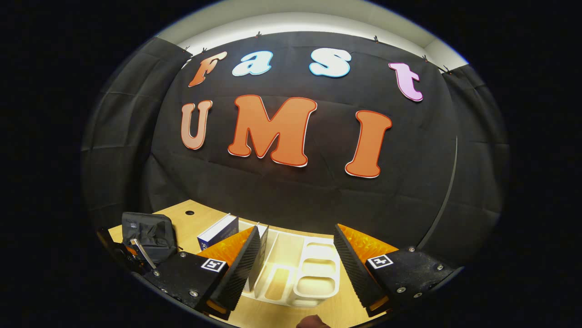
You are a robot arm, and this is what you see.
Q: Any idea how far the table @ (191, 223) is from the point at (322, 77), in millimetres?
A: Looks like 943 millimetres.
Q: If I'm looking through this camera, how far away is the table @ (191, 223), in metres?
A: Estimated at 0.530 metres.
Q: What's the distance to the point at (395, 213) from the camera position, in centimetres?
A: About 53.9 centimetres.
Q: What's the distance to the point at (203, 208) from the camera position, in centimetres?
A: It's roughly 71.2 centimetres from the lens.
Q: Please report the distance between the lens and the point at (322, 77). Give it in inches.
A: 19.1 inches, roughly.
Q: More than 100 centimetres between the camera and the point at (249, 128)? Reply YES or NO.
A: NO
